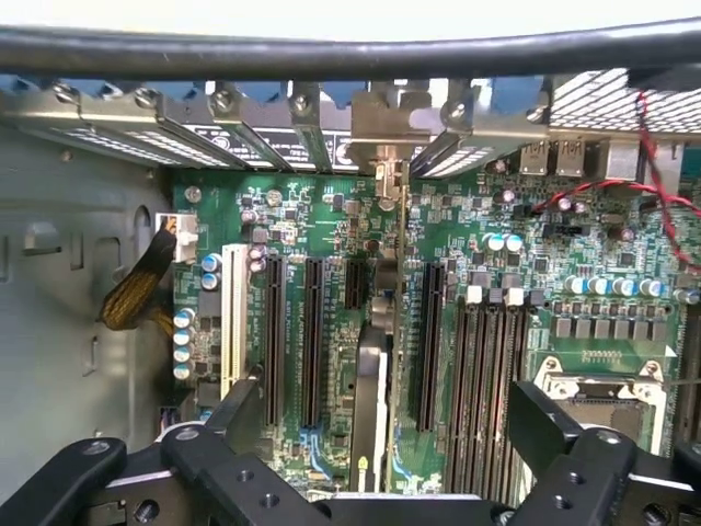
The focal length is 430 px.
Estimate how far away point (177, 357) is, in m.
0.22
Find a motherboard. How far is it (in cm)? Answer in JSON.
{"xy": [571, 298], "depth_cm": 22.9}
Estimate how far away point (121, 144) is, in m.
0.14
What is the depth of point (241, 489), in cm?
7.4
